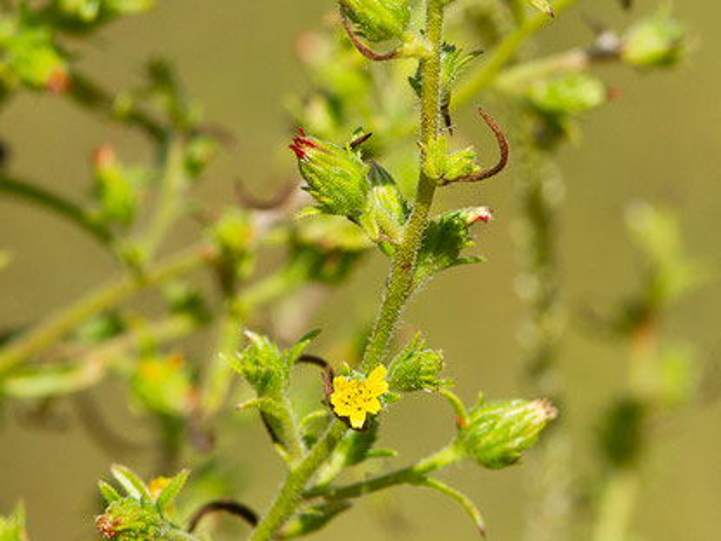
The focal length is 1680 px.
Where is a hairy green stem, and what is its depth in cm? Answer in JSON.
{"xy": [390, 477], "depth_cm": 11.8}
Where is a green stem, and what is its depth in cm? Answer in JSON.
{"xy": [71, 321], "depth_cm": 16.6}
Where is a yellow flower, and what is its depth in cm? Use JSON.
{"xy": [359, 396], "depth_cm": 10.8}
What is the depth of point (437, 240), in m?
0.110
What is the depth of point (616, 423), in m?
0.201
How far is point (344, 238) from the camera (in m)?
0.157
